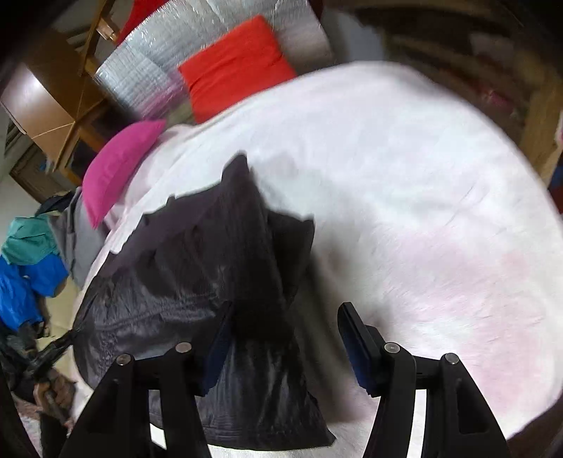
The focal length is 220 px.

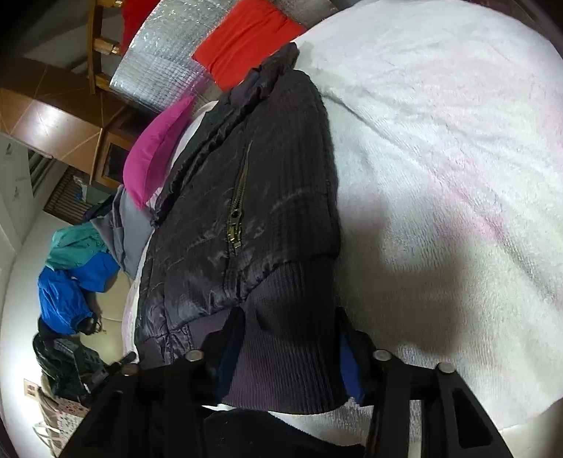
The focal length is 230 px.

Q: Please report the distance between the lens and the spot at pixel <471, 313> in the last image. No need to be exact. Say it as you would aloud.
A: Seven centimetres
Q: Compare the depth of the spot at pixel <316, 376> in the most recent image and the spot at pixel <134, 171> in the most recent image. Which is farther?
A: The spot at pixel <134, 171> in the most recent image
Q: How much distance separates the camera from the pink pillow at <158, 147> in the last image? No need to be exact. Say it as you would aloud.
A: Sixty centimetres
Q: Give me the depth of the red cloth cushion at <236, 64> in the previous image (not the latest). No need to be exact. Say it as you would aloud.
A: Fifty-three centimetres
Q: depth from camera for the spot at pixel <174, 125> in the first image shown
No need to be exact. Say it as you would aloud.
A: Eighty-six centimetres
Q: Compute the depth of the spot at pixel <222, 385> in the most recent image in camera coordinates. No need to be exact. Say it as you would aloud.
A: Seven centimetres
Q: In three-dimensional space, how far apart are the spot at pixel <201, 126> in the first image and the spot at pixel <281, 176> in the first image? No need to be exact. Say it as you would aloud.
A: Forty-six centimetres
